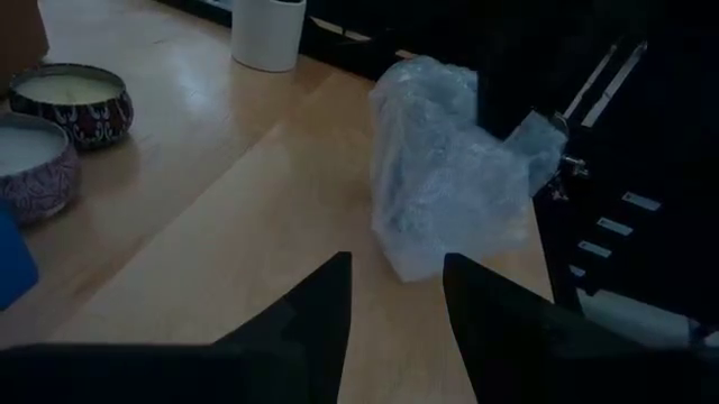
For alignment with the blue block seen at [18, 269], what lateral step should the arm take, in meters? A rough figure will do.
left 0.16 meters
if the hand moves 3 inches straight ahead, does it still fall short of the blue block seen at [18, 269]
no
